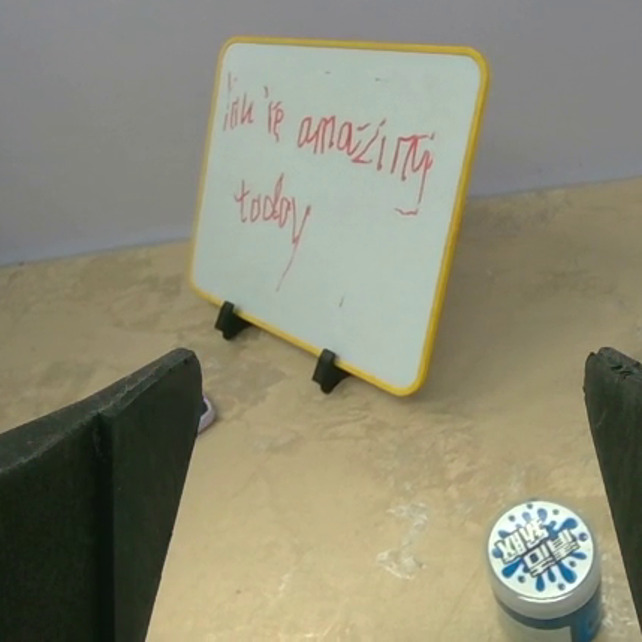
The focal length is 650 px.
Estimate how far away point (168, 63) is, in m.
0.744
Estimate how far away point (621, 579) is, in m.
0.407
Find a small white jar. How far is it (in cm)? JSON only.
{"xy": [543, 566], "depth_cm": 35.4}
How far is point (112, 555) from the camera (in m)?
0.103
